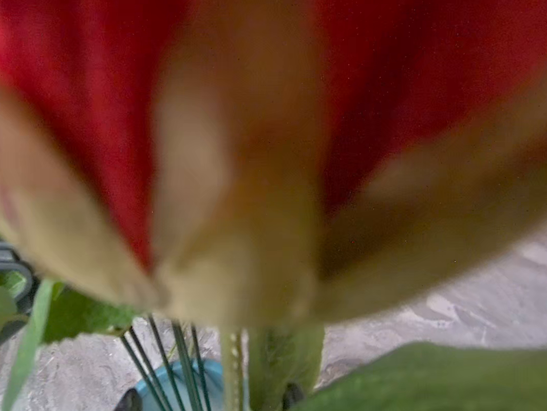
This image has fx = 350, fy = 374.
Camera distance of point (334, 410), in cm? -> 5.8 centimeters
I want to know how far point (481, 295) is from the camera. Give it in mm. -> 392 millimeters
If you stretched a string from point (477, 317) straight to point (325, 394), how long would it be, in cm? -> 37.0 centimeters
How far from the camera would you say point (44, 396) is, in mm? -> 408 millimeters
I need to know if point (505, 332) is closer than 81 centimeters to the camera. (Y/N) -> Y
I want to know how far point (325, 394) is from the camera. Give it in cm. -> 6.0 centimeters
